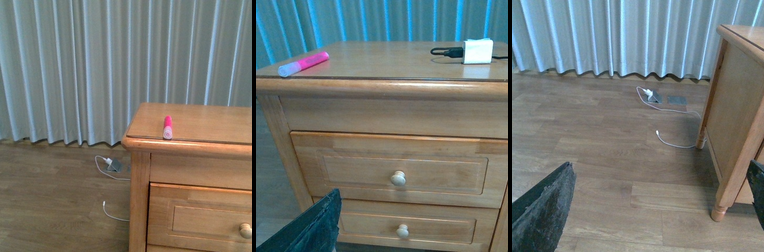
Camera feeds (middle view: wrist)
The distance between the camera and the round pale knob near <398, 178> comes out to 391 millimeters.
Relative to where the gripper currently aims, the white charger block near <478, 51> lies 97 millimeters right and 10 millimeters up.
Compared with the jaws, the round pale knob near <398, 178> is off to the left.
